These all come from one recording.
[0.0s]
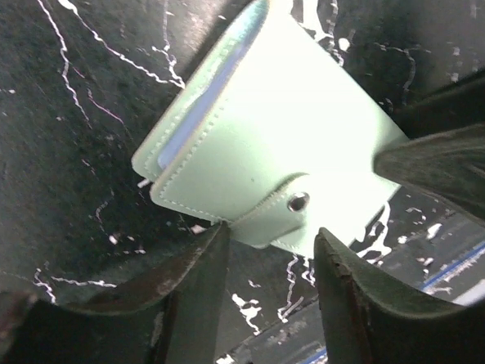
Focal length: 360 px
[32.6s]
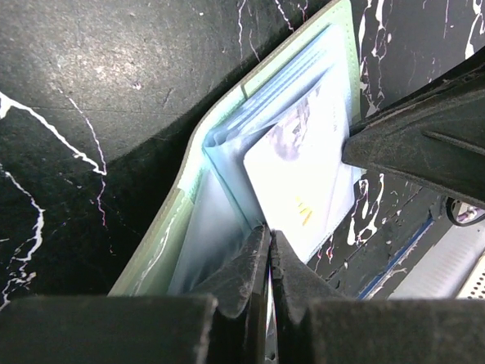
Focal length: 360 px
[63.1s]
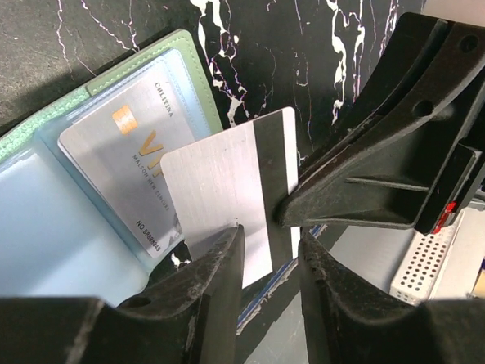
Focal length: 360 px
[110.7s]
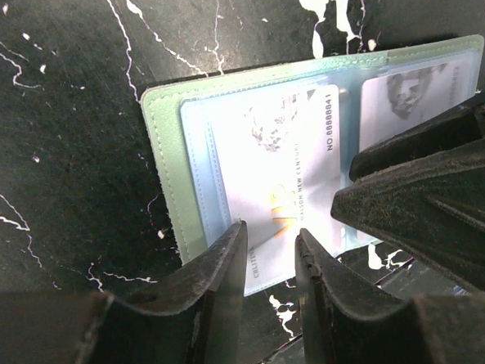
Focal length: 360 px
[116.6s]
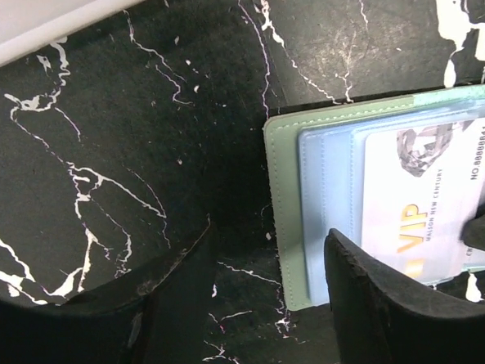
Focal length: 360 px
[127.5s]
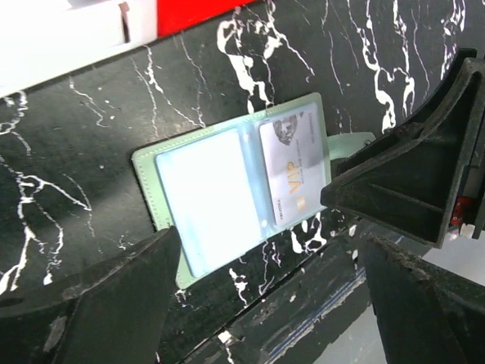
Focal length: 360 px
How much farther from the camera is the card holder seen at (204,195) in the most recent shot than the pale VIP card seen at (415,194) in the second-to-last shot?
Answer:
90 millimetres
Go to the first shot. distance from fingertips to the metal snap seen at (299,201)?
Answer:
roughly 18 millimetres
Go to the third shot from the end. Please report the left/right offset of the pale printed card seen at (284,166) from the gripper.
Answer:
7 millimetres to the right
